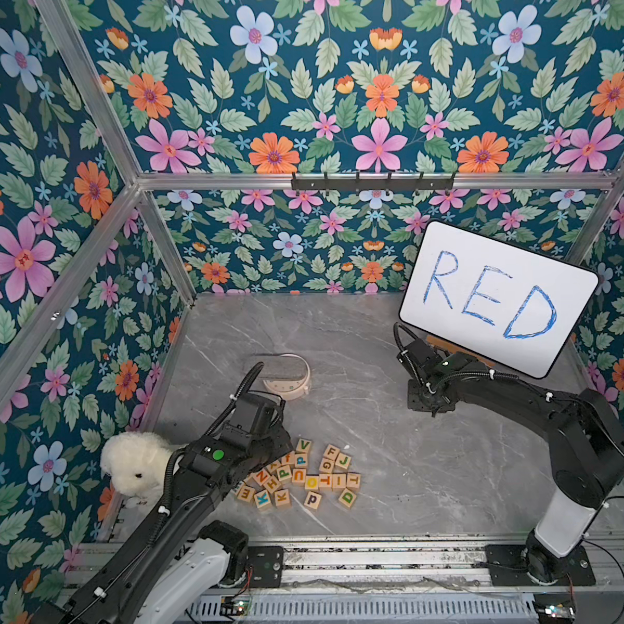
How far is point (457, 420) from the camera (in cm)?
96.1
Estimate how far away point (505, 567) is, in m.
0.728
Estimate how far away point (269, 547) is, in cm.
77.3
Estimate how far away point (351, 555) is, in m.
0.775
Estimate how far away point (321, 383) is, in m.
1.026
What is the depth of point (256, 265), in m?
1.180
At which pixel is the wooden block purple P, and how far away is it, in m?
(312, 501), 0.810 m
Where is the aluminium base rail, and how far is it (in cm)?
(336, 565), 76.5 cm
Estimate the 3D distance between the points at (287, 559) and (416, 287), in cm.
70.5
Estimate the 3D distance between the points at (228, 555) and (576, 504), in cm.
54.1
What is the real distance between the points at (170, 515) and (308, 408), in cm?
51.6
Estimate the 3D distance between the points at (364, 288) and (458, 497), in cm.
67.9
